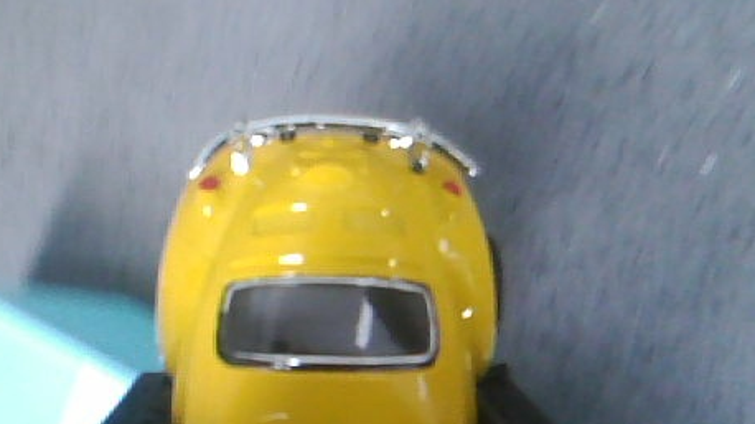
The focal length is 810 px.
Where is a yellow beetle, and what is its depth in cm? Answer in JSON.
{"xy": [328, 281], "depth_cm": 9.7}
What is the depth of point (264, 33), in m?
0.320
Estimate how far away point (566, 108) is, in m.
0.276
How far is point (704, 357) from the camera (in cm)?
25.7
